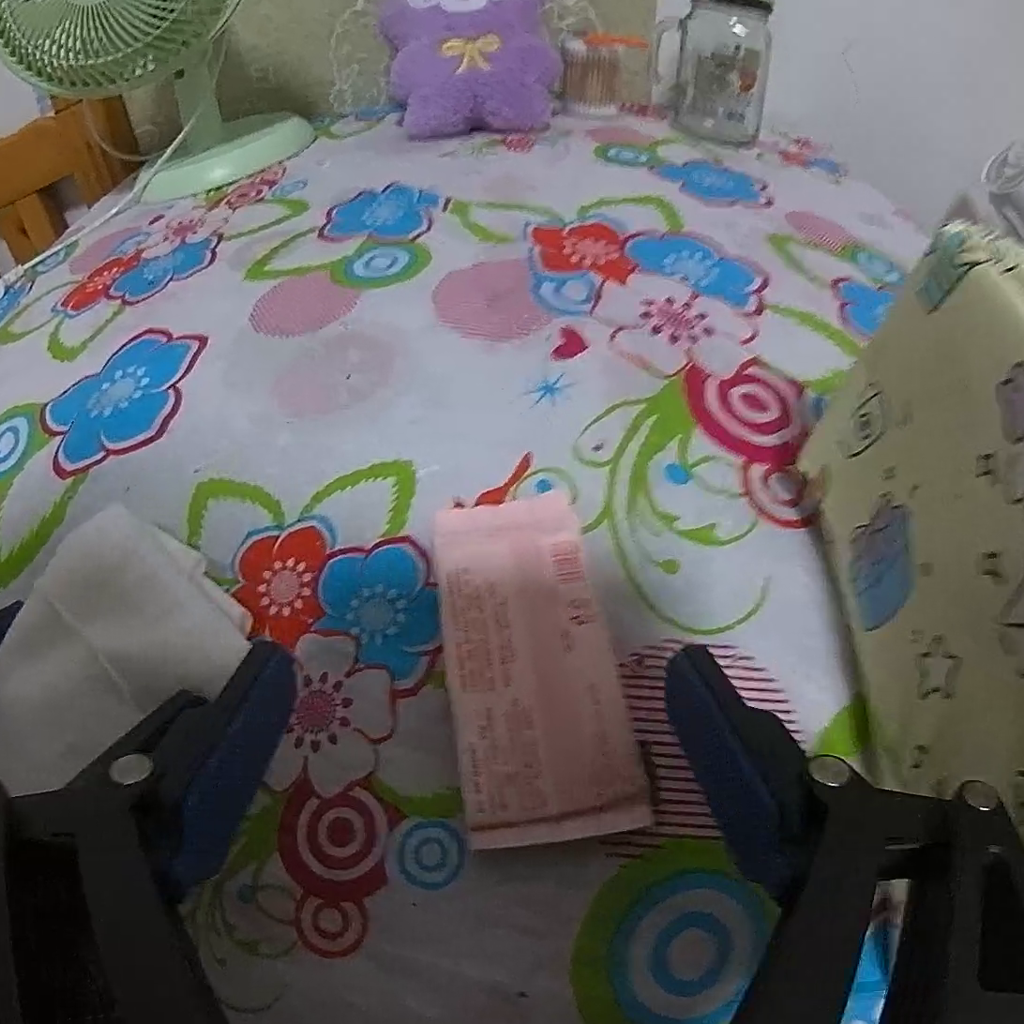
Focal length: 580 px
**Question:** With view-space z negative in front of the camera, would the purple plush toy or the pink packet at (549, 757) have a z of greater magnitude? Answer the purple plush toy or the pink packet at (549, 757).
**Answer:** The purple plush toy.

**Question:** Is the sign of range_to(the pink packet at (549, 757)) minus range_to(the purple plush toy) negative or positive?
**Answer:** Negative.

